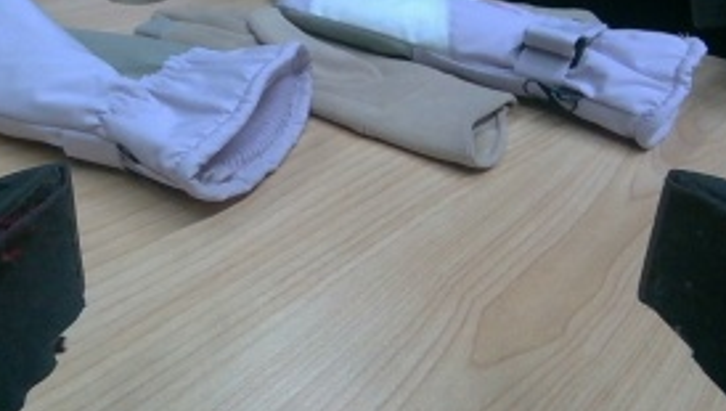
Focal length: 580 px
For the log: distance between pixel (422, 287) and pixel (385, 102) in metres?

0.127 m

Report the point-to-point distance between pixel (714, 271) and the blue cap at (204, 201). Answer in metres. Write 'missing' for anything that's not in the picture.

missing

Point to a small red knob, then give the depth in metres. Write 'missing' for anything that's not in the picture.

missing

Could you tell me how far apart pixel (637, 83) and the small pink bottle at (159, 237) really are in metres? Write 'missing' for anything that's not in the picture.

missing

